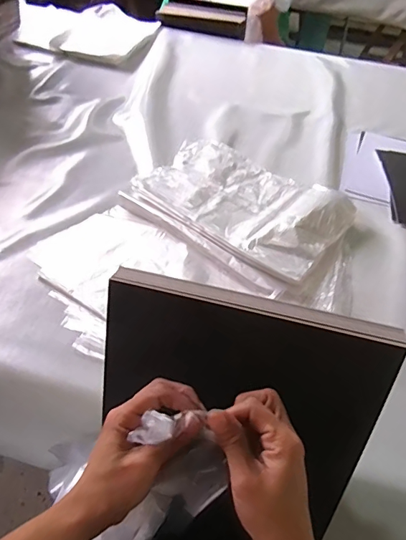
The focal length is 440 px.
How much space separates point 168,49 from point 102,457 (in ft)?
3.871

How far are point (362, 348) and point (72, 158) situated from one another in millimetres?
654

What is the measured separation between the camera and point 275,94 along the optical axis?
42.83 inches

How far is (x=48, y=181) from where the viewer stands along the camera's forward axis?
2.545 feet

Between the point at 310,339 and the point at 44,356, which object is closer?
the point at 310,339

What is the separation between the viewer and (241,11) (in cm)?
137.1

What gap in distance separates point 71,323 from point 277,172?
505 millimetres

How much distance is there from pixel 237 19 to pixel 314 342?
47.34 inches

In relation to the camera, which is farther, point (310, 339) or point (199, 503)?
point (310, 339)

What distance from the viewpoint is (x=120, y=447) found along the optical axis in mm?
310

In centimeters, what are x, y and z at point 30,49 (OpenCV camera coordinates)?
(-45.7, -58.2, 118.2)

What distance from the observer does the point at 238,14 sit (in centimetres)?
134.0

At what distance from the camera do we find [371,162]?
0.889m

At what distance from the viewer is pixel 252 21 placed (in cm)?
140.6

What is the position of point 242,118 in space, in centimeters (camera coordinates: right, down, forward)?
(8.4, -33.0, 99.5)

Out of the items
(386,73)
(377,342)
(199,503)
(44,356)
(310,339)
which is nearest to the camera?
(199,503)

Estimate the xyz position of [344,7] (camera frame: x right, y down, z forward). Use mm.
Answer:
(678, -1259, 2252)

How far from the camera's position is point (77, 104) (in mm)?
1001

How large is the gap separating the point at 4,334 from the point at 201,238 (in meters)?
0.310

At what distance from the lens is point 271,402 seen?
0.342 meters

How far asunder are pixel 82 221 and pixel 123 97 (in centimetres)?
49.0

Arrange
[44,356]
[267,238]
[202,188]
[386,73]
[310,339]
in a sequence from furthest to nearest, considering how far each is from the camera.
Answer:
[386,73] > [202,188] > [267,238] > [44,356] > [310,339]

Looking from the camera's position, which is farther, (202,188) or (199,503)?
(202,188)
